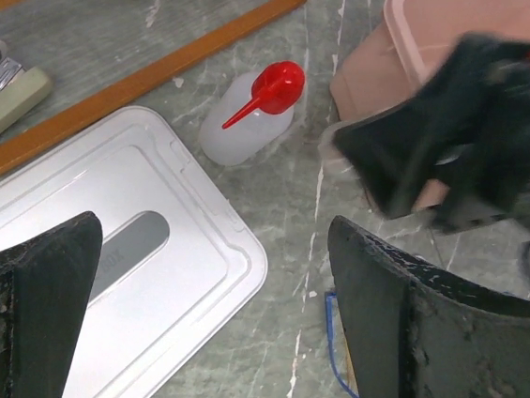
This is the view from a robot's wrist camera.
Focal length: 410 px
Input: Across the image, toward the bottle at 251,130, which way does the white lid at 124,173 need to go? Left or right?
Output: right
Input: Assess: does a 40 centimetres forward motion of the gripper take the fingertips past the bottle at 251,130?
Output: yes
